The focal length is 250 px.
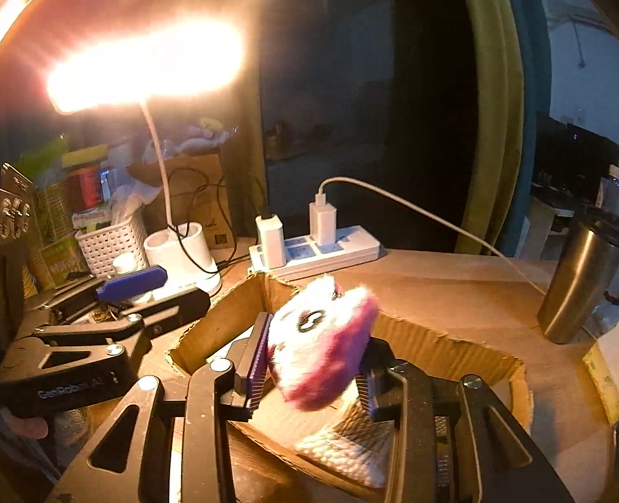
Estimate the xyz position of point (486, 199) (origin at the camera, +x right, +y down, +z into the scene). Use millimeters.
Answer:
(581, -170, 658)

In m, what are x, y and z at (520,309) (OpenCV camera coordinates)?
(0.294, 0.081, 0.249)

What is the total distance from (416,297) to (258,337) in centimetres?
25.9

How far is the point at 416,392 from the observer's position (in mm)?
63

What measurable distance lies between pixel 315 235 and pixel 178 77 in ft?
0.92

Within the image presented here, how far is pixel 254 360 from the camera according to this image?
0.08 meters

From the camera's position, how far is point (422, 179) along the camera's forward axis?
74.2 cm

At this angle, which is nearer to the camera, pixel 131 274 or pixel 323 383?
pixel 323 383

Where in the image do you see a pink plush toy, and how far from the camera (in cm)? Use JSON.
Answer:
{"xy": [321, 344], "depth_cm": 7.7}

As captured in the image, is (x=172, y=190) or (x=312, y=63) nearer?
(x=172, y=190)

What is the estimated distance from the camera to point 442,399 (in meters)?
0.06

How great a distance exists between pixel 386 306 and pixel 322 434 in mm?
185

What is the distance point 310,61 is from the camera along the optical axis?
504 mm

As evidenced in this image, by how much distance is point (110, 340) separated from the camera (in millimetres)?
79

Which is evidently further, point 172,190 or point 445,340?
point 172,190

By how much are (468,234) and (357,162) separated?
0.44 meters

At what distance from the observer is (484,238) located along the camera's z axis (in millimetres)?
732

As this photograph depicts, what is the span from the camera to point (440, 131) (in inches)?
25.98
